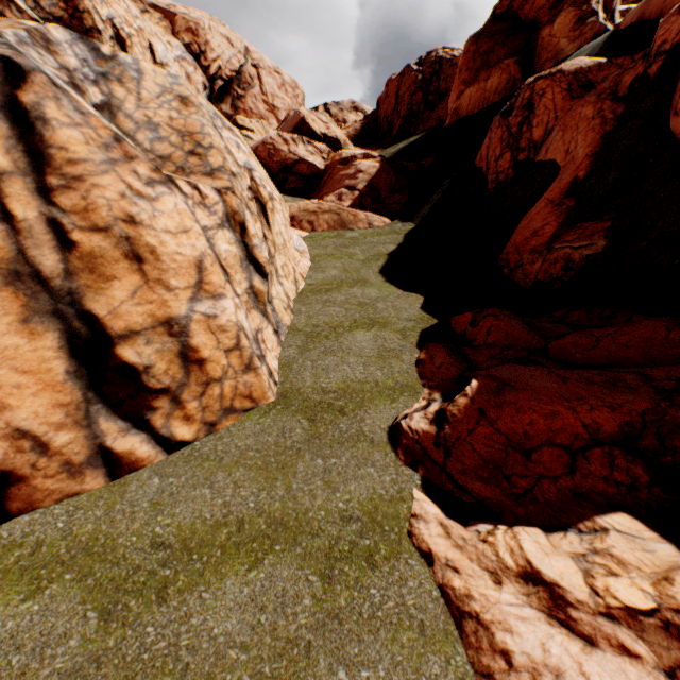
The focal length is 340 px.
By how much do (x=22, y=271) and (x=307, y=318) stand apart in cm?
693

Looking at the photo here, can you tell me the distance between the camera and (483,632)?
4.35m

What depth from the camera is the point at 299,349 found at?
31.6 ft

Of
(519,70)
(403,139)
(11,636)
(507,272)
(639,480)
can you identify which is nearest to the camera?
(11,636)

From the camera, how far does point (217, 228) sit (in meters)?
8.25

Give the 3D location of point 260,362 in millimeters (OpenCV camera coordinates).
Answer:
(-1870, 540, 8031)

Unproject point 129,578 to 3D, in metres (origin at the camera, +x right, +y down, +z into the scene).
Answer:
(-3.07, 3.47, 4.95)

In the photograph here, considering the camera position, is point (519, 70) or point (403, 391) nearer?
point (403, 391)

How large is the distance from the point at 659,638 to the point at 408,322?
815cm

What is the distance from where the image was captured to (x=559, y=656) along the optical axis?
4.07 metres

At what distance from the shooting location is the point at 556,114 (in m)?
13.2

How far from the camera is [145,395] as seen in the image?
6.51 meters

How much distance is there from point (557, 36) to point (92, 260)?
29.4m

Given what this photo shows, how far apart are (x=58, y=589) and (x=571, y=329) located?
1148 centimetres

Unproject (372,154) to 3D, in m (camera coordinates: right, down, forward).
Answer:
(2.48, -14.20, 26.05)

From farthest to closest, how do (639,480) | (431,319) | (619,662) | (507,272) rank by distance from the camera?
(507,272) > (431,319) > (639,480) > (619,662)

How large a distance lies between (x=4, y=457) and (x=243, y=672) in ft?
15.8

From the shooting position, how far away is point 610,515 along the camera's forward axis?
5539 millimetres

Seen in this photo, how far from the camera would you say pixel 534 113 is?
1385cm

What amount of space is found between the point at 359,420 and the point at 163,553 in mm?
4127

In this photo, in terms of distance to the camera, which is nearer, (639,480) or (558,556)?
(558,556)

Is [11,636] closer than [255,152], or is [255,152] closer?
[11,636]

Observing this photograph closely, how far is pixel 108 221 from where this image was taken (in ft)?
20.7
